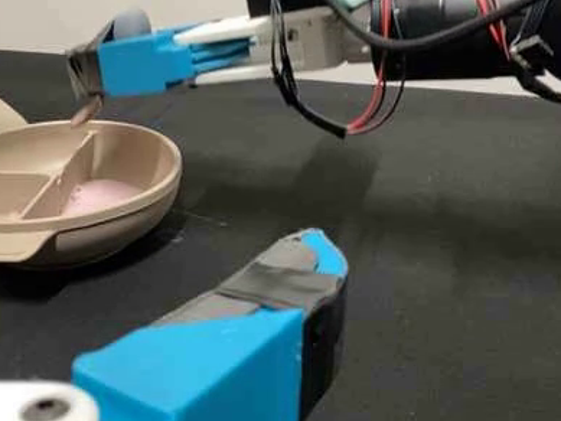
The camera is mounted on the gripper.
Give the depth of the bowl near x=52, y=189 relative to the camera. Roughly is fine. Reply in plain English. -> In camera coordinates, the bowl near x=52, y=189 has a depth of 0.44 m.
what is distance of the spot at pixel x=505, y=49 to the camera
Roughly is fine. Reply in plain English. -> The camera sees the spot at pixel x=505, y=49 at a depth of 0.32 m.
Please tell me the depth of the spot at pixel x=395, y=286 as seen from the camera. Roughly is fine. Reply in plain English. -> From the viewpoint of this photo, the spot at pixel x=395, y=286 is 0.40 m away.
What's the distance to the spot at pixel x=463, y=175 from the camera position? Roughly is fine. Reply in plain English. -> The camera sees the spot at pixel x=463, y=175 at a depth of 0.52 m.
